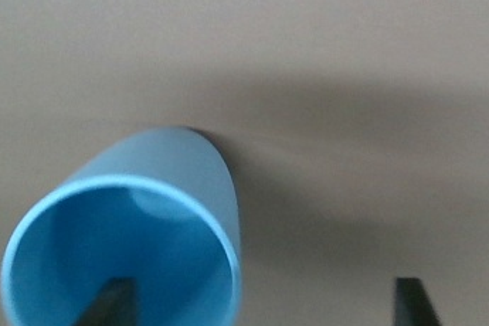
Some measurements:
Quick one: lateral offset from the jaws to the blue cup near (x=148, y=213), in centimetres? Don't use digits.
left by six centimetres

Given the gripper's current pointing direction, how far ahead of the fingertips is the blue cup near (x=148, y=213), in centimetres? Don't use digits.
ten centimetres

